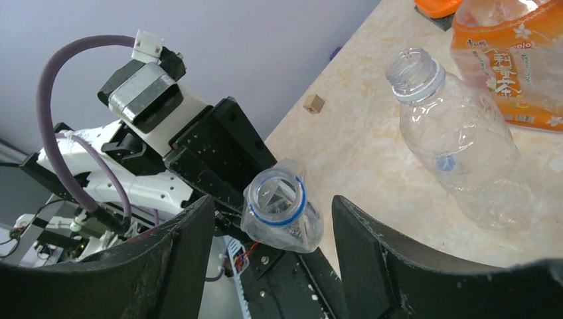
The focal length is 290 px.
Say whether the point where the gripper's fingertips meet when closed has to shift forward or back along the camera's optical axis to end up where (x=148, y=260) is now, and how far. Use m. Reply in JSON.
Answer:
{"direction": "back", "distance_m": 0.077}

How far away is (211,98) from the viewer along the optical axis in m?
0.73

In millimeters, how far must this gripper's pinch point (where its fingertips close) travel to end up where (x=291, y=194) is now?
10

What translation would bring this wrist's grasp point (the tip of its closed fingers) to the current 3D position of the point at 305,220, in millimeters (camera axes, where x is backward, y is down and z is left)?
(-19, 14, -18)

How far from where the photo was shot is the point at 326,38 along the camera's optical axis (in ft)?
2.52

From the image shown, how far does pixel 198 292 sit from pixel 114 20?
0.68 meters

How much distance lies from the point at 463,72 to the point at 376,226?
11.53 inches

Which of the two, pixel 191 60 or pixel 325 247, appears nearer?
pixel 325 247

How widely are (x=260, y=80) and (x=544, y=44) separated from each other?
0.61 metres

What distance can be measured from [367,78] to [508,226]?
379 mm

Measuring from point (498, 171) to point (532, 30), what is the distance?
108 millimetres

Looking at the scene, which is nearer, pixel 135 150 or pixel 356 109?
pixel 135 150

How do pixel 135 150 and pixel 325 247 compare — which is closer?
pixel 135 150

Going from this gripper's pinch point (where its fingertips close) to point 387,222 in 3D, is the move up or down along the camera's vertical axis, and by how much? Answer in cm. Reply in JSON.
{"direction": "down", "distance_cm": 5.8}

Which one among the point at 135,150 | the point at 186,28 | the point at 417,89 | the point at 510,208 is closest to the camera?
the point at 417,89

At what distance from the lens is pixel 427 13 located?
20.03 inches

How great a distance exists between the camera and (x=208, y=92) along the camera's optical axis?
2.368 ft

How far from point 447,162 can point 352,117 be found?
34.7 centimetres

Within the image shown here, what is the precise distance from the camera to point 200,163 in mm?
229

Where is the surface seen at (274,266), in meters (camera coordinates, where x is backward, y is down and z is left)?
(-0.468, 0.171, 0.012)

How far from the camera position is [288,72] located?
0.77m

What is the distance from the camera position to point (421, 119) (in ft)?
0.62

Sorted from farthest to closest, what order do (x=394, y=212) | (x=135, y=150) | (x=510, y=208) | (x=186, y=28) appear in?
(x=186, y=28), (x=394, y=212), (x=135, y=150), (x=510, y=208)

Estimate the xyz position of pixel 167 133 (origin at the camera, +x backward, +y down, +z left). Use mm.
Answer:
(-233, -23, 93)

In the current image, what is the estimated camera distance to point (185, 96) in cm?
23.0

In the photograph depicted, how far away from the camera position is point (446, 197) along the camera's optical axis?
12.93 inches

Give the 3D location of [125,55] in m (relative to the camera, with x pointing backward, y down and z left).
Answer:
(-0.632, -0.235, 0.348)
